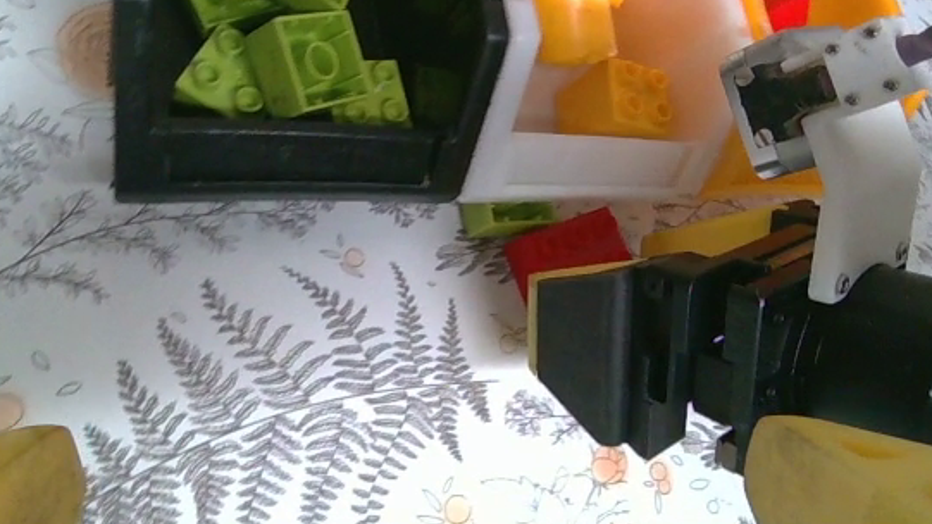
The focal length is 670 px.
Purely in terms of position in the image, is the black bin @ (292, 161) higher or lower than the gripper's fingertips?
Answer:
The black bin @ (292, 161) is higher in the image.
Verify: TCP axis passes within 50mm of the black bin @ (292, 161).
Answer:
yep
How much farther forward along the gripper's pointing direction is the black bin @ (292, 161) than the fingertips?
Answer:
135mm along the approach axis.
